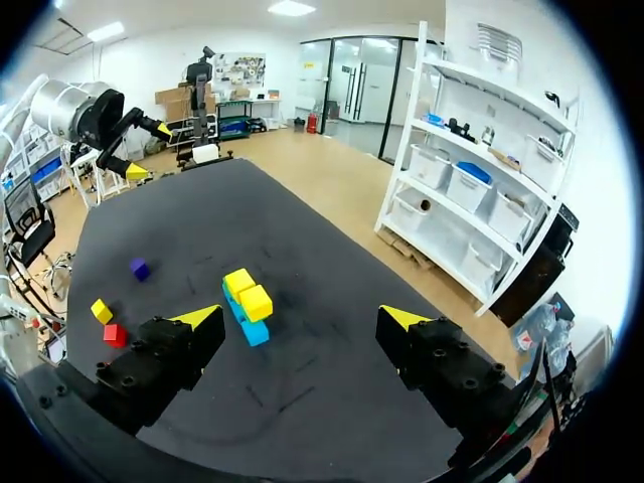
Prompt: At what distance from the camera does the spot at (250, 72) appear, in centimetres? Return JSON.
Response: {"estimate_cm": 311.0}

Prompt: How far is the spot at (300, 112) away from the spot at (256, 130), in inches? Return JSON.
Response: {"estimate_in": 41.9}

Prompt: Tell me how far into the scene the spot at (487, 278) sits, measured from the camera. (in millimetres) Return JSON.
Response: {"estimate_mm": 1033}

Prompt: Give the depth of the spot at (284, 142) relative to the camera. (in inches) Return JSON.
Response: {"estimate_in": 134.7}

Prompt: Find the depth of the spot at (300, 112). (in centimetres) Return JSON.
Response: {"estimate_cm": 411.5}

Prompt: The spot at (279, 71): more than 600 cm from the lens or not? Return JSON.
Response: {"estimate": false}

